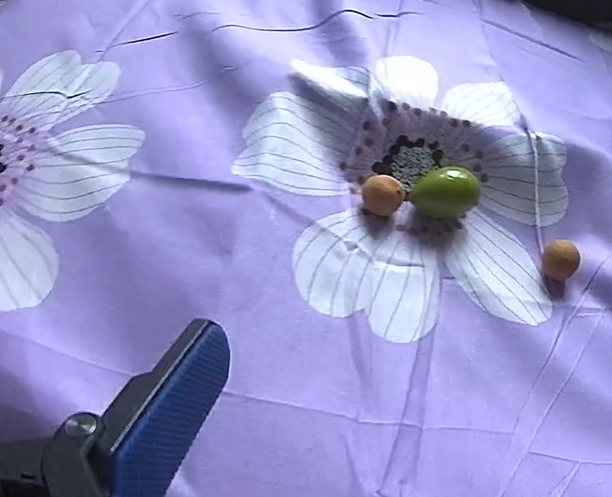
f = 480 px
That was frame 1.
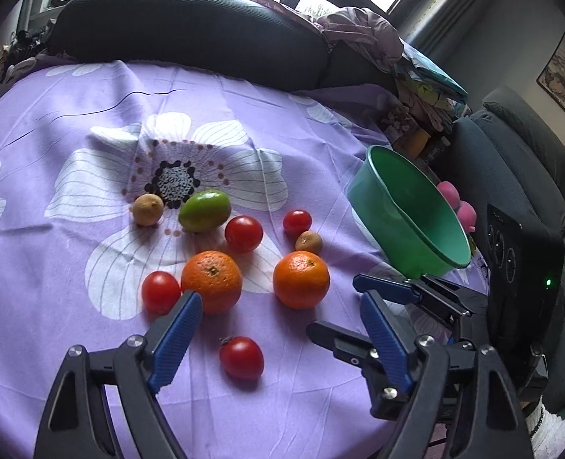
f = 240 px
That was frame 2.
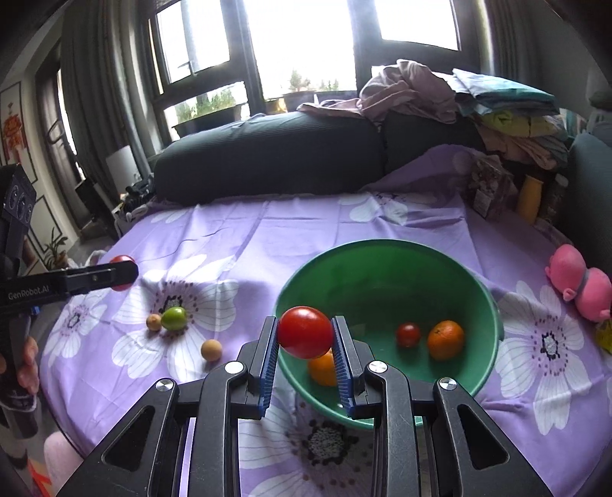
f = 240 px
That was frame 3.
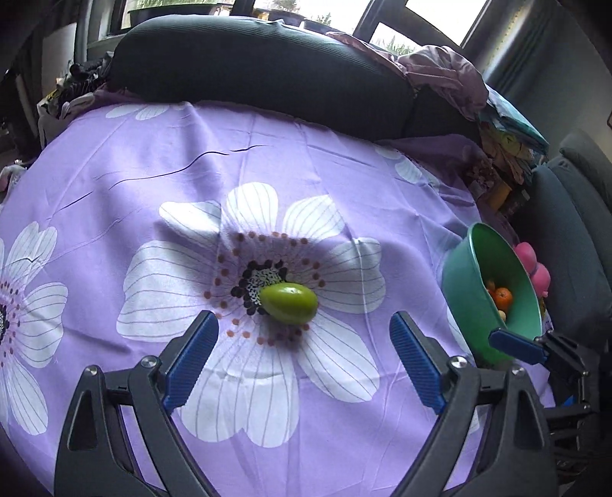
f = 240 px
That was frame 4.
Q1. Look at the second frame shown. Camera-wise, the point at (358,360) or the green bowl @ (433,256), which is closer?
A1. The point at (358,360)

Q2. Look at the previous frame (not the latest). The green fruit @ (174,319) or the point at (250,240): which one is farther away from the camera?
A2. The point at (250,240)

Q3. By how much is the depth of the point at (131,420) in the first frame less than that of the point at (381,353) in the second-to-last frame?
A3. 15.0 centimeters

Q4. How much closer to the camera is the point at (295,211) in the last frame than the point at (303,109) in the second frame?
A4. 22.4 centimeters

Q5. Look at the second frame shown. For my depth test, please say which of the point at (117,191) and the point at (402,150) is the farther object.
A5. The point at (402,150)

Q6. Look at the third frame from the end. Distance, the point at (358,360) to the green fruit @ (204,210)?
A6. Around 15.0 centimeters

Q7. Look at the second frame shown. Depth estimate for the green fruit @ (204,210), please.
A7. Around 17.7 centimeters

